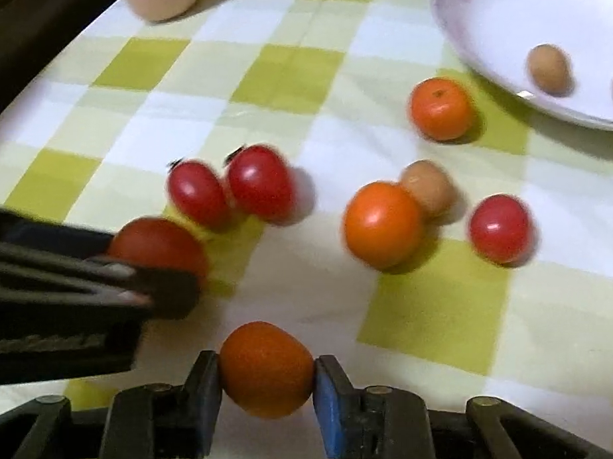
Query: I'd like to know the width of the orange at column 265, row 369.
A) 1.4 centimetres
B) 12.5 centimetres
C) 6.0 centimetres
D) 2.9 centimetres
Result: D)
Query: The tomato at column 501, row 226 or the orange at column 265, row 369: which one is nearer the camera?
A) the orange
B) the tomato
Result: A)
